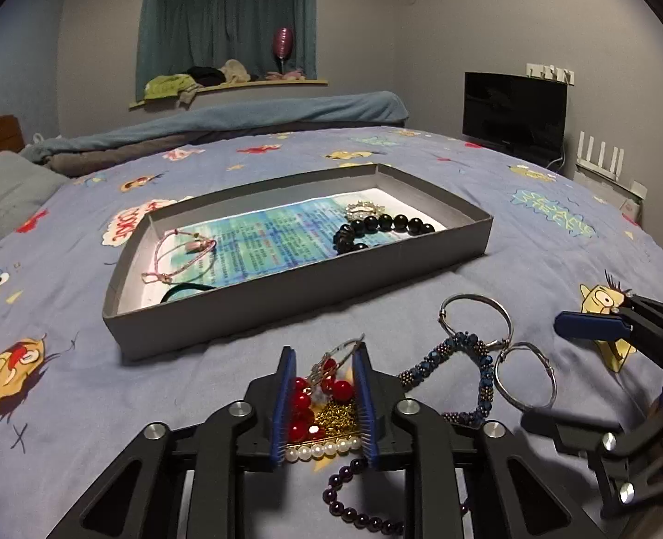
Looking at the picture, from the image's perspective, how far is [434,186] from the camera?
0.28 meters

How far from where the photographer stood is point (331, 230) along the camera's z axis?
0.27 m

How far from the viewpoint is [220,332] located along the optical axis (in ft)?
0.50

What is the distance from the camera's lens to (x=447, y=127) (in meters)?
1.80

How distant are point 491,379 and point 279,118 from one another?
1.20 m

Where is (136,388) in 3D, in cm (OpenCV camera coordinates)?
(-10.5, 6.3, 11.7)

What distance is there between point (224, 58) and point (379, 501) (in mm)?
3013

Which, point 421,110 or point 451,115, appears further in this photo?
point 421,110

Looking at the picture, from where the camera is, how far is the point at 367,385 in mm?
88

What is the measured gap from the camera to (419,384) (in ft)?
0.42

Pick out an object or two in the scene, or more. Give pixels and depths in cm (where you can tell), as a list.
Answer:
- TV [516, 107]: 114.1 cm
- pink cord bracelet [182, 256]
- black bead bracelet [386, 226]
- silver brooch [363, 207]: 31.3 cm
- grey box [301, 307]: 16.7 cm
- pearl pin [321, 451]: 10.0 cm

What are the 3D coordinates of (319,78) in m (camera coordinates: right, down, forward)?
(-0.091, -1.615, 2.020)

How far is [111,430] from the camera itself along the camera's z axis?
9.0 cm

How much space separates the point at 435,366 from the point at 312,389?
0.06 metres

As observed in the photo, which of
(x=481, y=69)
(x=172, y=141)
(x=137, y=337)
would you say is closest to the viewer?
(x=137, y=337)

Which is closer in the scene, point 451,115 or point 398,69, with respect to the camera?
point 451,115

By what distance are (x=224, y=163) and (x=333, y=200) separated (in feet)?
1.32

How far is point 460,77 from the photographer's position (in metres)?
1.53
